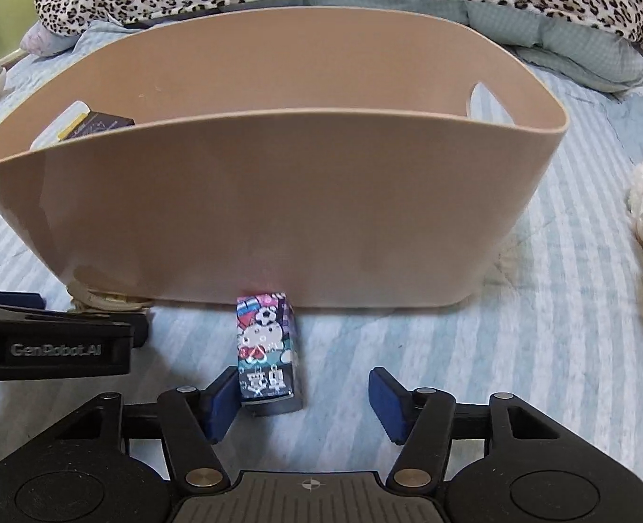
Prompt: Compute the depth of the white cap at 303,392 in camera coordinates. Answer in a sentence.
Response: I can't see the white cap here.

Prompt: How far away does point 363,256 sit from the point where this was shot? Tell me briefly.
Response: Estimated at 14.2 centimetres.

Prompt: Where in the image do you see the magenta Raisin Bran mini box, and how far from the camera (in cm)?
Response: I don't see a magenta Raisin Bran mini box.

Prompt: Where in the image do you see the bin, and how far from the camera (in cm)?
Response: 264,225, 12.9 centimetres

